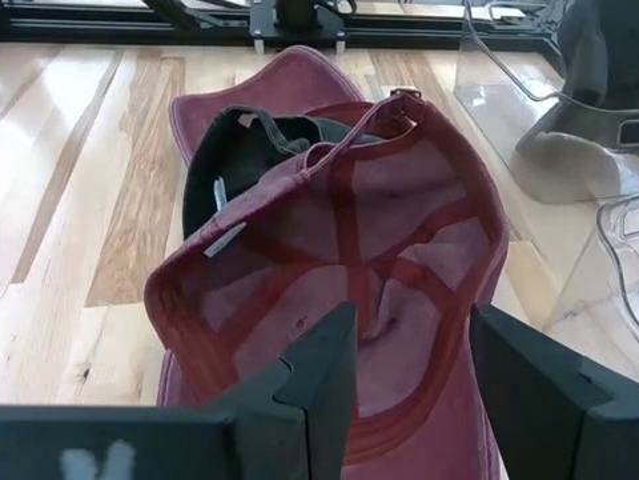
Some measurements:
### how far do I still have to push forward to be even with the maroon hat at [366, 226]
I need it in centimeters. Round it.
18 cm

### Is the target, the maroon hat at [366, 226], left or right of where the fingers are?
left

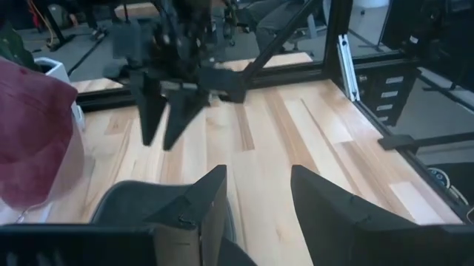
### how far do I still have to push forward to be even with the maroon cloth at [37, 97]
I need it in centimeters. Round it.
23 cm

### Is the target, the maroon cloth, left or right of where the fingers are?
left

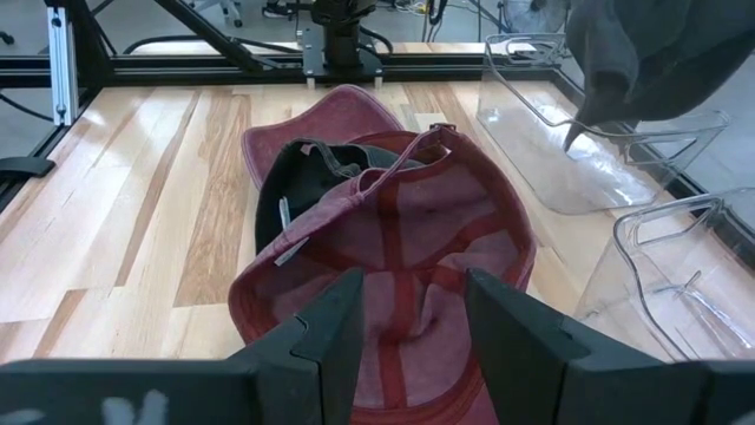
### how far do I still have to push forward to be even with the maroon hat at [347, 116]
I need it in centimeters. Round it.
33 cm

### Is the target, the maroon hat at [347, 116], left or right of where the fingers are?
left

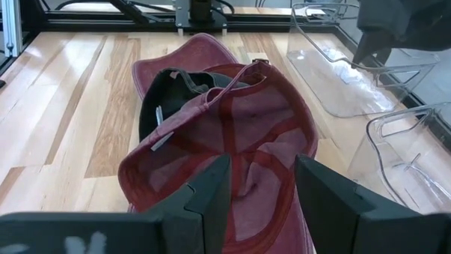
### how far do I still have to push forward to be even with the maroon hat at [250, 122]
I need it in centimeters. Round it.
18 cm

